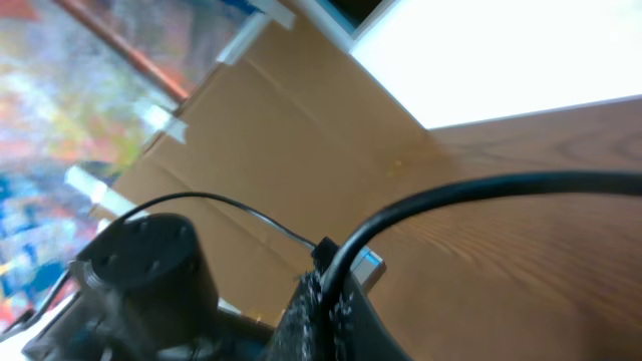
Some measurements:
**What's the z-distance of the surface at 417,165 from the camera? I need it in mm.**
It's about 931 mm away.

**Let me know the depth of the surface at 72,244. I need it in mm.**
Maybe 844 mm.

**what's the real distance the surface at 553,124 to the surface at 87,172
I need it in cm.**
About 107.0 cm apart.

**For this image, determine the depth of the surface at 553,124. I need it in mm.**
601 mm.

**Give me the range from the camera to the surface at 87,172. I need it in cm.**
Depth: 84.2 cm.

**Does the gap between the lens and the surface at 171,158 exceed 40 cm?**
yes

